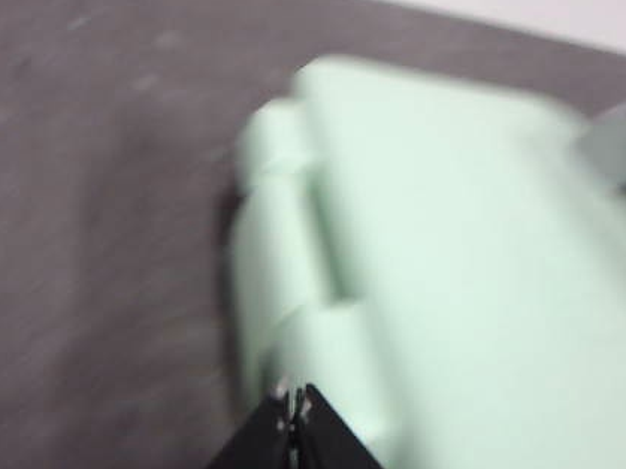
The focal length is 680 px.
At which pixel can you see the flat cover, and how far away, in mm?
(507, 336), 220 mm

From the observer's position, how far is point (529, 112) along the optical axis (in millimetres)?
366

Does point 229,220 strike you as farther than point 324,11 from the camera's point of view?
No

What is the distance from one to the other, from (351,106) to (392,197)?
0.067m

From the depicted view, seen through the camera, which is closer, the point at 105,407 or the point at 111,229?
the point at 105,407

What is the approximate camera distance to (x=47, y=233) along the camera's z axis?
31.2 cm

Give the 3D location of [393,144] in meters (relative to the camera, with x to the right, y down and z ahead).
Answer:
(0.035, -0.039, 0.298)

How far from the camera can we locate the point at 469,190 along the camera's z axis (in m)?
0.285

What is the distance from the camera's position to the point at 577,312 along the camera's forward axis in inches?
9.44

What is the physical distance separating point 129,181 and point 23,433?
0.525ft

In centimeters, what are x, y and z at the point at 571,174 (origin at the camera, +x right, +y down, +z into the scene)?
(12.0, -2.8, 32.2)

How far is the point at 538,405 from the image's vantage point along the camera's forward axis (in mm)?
201

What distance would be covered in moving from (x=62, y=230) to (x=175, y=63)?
0.668 ft

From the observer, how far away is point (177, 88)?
1.490 ft

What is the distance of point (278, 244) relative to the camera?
25.2cm

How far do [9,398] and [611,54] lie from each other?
30.79 inches

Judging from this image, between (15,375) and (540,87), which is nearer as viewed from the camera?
(15,375)

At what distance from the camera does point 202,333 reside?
0.967 feet
